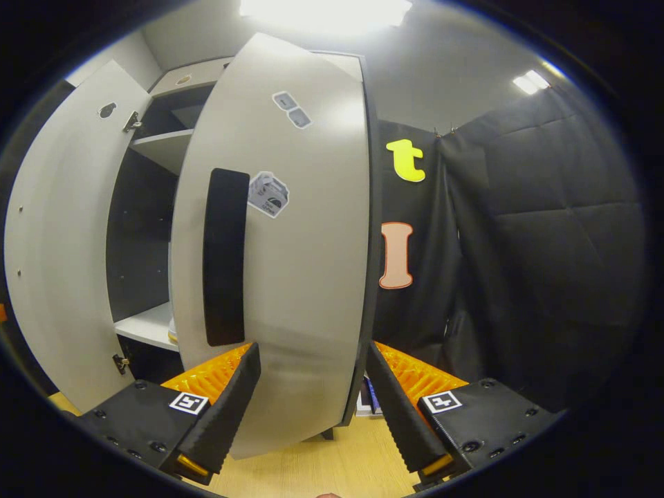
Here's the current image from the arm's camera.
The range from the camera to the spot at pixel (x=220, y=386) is 8 cm.
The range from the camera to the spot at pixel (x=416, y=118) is 111 cm.
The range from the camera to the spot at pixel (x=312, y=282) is 29 cm.
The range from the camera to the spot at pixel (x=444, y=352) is 90 cm.
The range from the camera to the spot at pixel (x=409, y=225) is 99 cm.
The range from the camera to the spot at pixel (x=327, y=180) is 30 cm.
